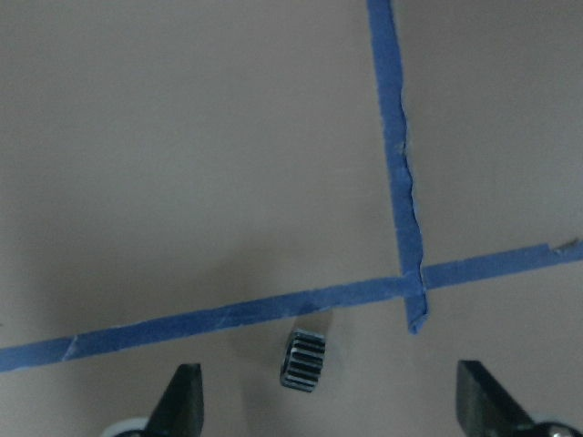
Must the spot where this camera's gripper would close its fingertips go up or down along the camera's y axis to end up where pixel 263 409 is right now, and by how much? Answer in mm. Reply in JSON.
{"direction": "down", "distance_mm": 22}

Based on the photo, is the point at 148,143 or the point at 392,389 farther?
the point at 392,389

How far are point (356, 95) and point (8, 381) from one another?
0.179m

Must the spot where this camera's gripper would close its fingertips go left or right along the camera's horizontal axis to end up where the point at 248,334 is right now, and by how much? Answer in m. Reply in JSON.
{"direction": "left", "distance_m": 0.031}

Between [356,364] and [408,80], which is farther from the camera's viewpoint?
[356,364]

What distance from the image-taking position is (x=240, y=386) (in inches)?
6.89

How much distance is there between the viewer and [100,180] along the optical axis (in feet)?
0.514

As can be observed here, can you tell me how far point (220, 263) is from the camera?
0.539ft

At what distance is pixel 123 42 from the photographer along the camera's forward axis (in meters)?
0.147

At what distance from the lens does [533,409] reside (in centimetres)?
18.2

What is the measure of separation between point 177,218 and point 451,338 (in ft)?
0.395

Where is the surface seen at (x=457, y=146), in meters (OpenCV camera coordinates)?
(0.061, -0.028, 0.158)

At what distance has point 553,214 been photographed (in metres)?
0.165

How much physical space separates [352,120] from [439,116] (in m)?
0.032

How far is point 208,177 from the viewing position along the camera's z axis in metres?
0.158

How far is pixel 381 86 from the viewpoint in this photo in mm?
153

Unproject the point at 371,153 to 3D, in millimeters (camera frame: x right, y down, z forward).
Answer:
(29, -25, 158)

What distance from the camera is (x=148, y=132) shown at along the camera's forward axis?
0.504ft

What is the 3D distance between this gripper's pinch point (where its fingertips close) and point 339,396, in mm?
25

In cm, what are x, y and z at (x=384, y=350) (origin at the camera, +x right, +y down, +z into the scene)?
(3.7, 5.4, 17.4)

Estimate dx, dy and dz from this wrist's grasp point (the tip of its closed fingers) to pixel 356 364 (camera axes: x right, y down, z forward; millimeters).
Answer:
(14, 2, 15)

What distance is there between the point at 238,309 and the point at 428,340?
0.259ft

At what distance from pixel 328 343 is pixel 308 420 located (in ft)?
0.118

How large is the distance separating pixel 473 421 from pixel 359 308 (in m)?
0.056

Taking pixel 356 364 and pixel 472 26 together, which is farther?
pixel 356 364
